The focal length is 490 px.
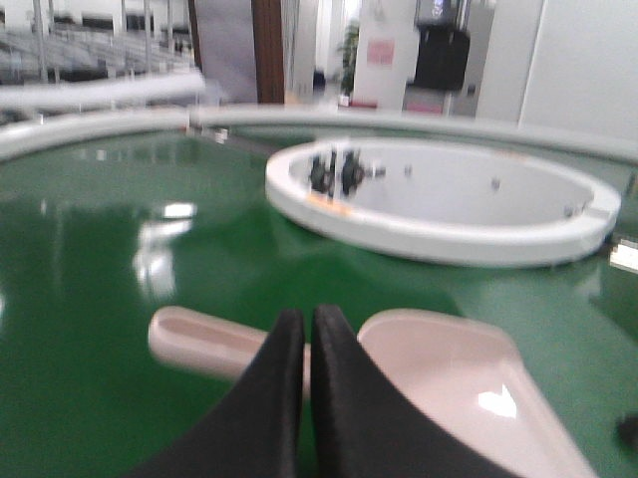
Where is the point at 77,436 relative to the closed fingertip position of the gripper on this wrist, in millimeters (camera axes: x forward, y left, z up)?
(201, 150, -112)

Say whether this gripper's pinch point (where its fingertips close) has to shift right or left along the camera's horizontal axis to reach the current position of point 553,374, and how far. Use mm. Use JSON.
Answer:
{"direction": "right", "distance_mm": 208}

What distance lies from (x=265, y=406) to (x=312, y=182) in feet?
3.034

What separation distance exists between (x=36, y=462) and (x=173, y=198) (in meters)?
0.521

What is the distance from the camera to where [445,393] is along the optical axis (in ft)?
1.253

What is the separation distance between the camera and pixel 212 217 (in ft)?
2.359

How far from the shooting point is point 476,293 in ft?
1.806

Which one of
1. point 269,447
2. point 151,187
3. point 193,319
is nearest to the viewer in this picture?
point 269,447

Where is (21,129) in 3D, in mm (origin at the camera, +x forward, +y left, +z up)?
(1013, 586, 180)

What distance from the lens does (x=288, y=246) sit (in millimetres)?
639

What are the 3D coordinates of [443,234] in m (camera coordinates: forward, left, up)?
(0.613, -0.169, -0.021)

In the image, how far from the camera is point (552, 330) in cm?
48.7

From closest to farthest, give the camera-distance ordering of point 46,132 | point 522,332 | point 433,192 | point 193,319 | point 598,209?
point 193,319, point 522,332, point 598,209, point 46,132, point 433,192

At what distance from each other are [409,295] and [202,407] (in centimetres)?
26.5

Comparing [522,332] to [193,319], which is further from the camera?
[522,332]

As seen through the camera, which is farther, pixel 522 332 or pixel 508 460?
pixel 522 332

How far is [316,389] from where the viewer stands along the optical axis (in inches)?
4.85

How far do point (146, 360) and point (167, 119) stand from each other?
1.055 metres

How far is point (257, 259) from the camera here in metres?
0.597

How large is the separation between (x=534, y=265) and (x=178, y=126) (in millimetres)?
1033

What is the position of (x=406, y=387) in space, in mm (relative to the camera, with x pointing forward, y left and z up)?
(382, -77, -132)

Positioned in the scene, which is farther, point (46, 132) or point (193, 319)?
point (46, 132)

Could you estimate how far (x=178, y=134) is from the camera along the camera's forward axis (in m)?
1.292

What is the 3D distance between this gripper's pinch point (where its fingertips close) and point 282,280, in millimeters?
432

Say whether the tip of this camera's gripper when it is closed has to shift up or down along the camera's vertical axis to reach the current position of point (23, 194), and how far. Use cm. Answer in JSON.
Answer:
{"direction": "up", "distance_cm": 6.5}

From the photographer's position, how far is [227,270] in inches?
22.12

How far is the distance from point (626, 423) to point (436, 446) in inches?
15.19
